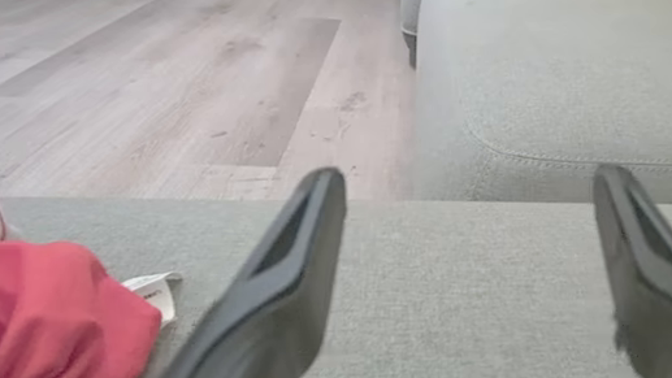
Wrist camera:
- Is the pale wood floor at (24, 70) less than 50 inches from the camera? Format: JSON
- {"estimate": false}
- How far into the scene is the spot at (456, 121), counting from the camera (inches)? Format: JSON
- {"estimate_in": 24.9}
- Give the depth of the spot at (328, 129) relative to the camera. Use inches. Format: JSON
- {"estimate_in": 56.4}
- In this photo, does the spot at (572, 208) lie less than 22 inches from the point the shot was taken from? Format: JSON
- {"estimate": true}
